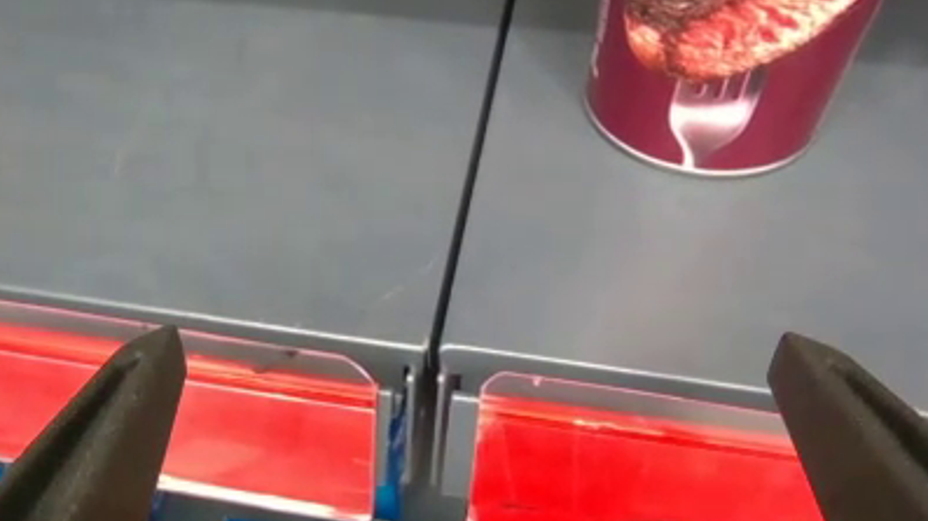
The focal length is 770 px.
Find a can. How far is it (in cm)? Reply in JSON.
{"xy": [725, 43], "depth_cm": 19.0}
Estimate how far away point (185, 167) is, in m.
0.227
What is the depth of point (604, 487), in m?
0.185
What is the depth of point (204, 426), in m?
0.196
